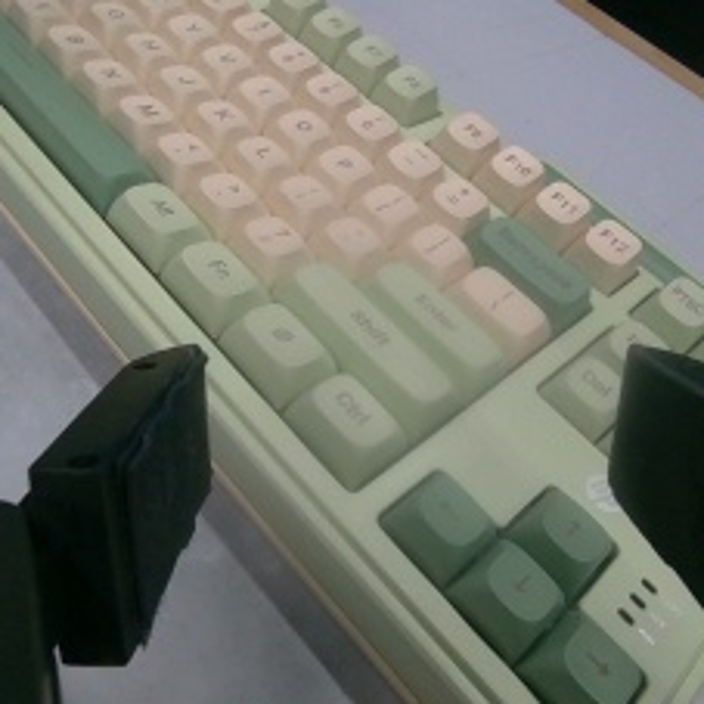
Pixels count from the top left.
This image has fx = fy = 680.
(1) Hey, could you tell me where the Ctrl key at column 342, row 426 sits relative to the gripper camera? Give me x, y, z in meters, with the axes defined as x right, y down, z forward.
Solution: (-0.003, 0.011, 0.140)
